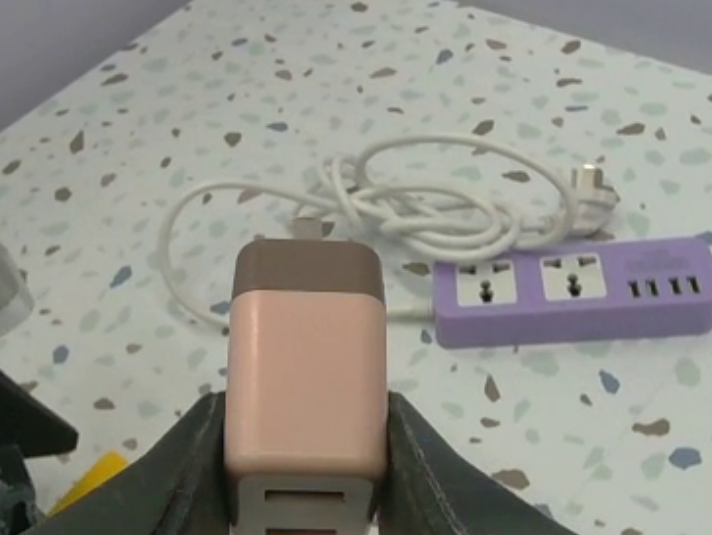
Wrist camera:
How much distance separates the camera from the purple strip at (575,289)?
A) 44.9 cm
B) 63.2 cm
A
Give an estimate of the distance between the purple strip at (575,289) and the brown plug at (301,377).
A) 21.4 cm
B) 57.9 cm
C) 35.2 cm
D) 95.2 cm
C
Check: the brown plug at (301,377) nearer than 6 cm to camera?
A) Yes
B) No
B
Not the pixel distance, the real one: how far is pixel (20,400) from pixel (705,128)?
A) 77.5 cm
B) 48.0 cm
B
Quick one: how much further out is pixel (530,10) than pixel (61,275)?
A) 52.4 cm
B) 26.9 cm
C) 7.1 cm
D) 13.8 cm
D
How far away does pixel (681,194) sit from the point where this was shot?
A) 20.8 cm
B) 52.1 cm
C) 82.4 cm
D) 32.9 cm
B
Pixel (489,189) closer than pixel (283,369)?
A) Yes
B) No
B
How far is it from pixel (61,275) over to pixel (681,194)?
A) 63.4 cm
B) 43.7 cm
C) 92.0 cm
B
